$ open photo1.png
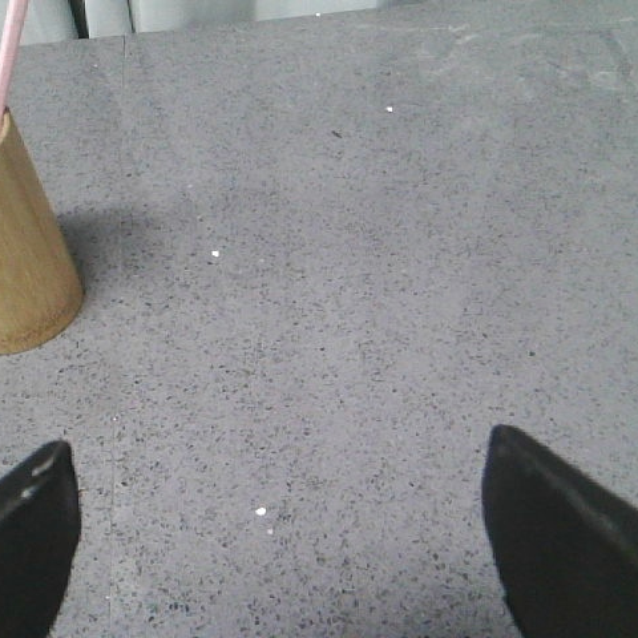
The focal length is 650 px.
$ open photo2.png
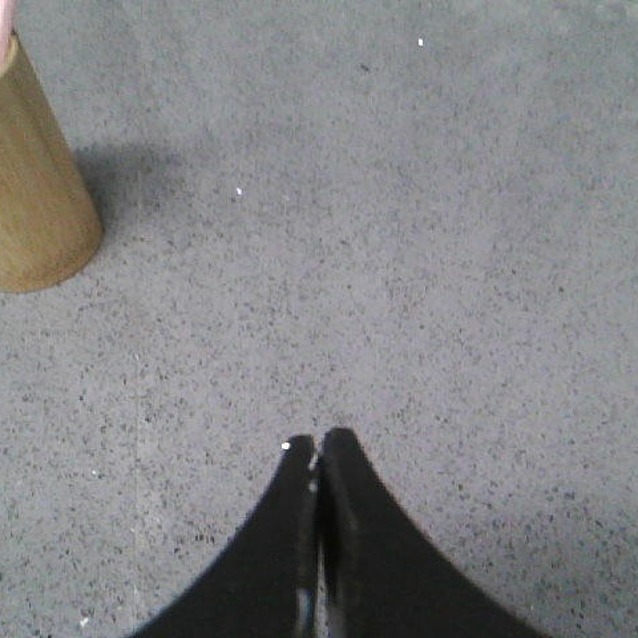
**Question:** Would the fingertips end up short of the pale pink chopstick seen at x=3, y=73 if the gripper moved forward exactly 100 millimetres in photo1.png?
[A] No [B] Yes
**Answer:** B

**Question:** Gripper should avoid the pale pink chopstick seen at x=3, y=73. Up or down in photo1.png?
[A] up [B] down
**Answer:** B

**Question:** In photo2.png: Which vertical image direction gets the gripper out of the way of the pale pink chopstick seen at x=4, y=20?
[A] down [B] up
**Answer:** A

